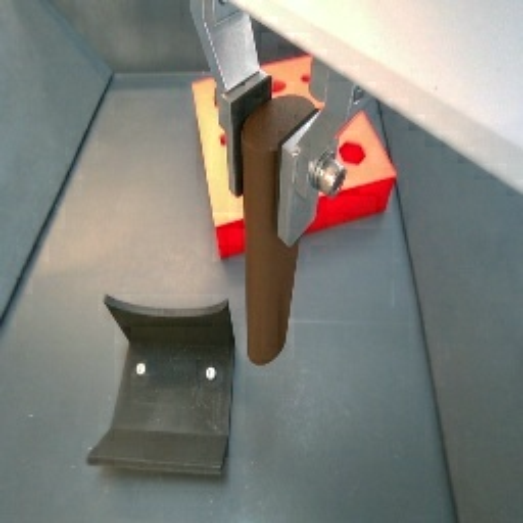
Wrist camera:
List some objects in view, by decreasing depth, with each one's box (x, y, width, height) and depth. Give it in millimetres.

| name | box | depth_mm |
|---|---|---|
| red block with holes | [192, 57, 204, 200] | 397 |
| black plastic bracket | [88, 296, 147, 178] | 320 |

